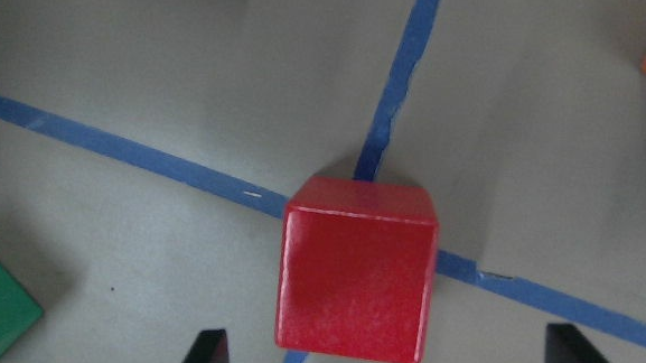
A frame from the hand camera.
**If a person looks straight into the lens, is the green cube located at (12,312) on their right side relative to the red block located at (358,256)?**
Yes.

**If air were blown at the green cube located at (12,312) from the photo's middle outward, which way would the green cube located at (12,312) be pushed, left or right?**
Left.

